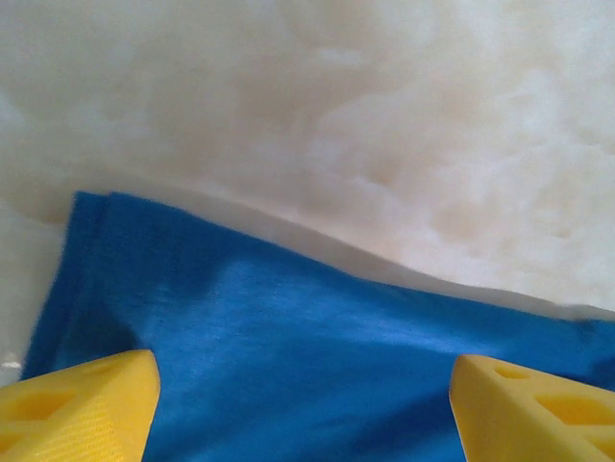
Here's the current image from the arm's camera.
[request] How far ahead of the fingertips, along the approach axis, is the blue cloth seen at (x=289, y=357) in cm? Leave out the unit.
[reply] 2.0
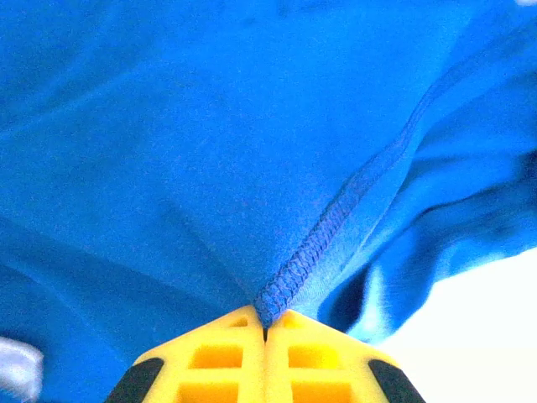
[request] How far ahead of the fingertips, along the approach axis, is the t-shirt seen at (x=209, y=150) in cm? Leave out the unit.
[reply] 6.0
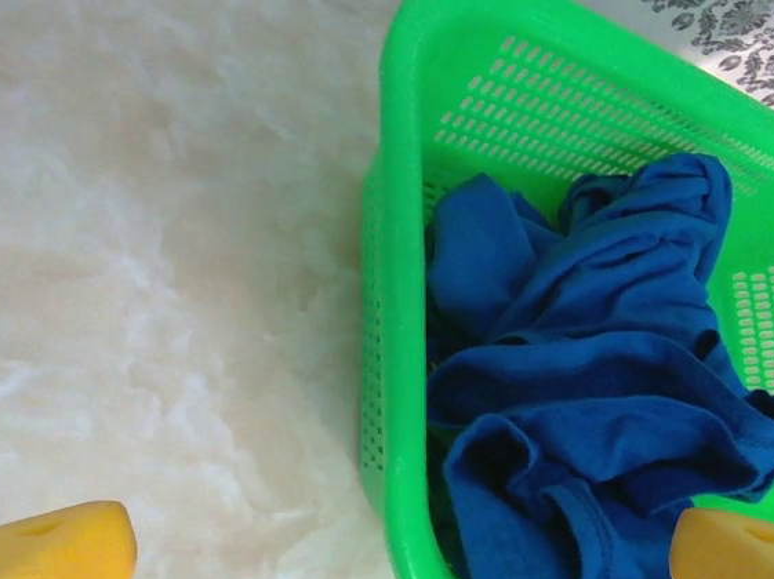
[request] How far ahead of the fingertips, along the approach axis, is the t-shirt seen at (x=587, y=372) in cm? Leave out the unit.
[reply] 12.6
